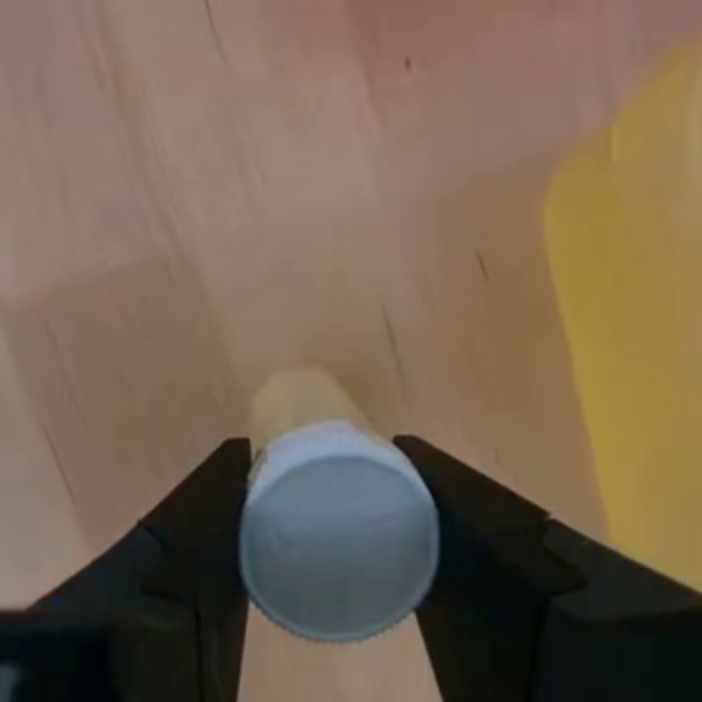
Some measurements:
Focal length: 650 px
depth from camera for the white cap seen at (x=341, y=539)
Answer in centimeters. Roughly 8.0 cm from the viewpoint.
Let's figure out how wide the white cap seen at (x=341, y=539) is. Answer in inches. Close to 1.0 in.
